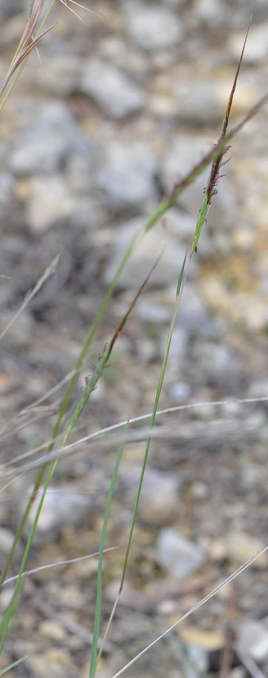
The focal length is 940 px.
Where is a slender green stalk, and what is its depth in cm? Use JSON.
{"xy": [152, 420], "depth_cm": 38.9}
